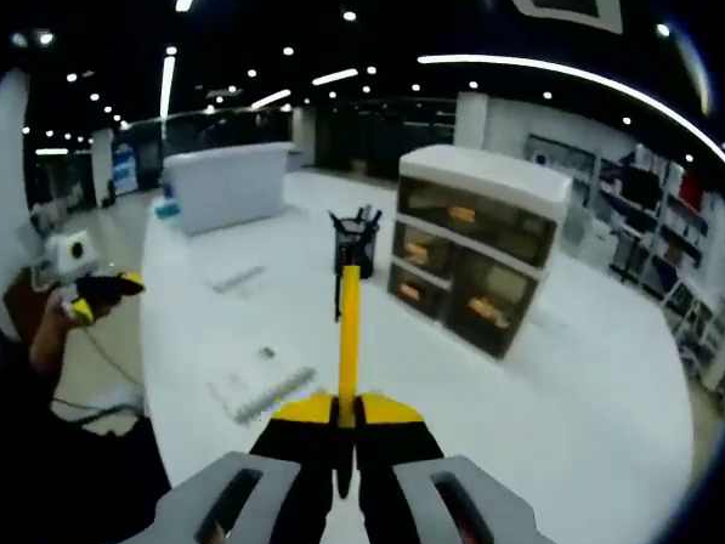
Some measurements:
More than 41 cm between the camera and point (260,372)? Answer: No.
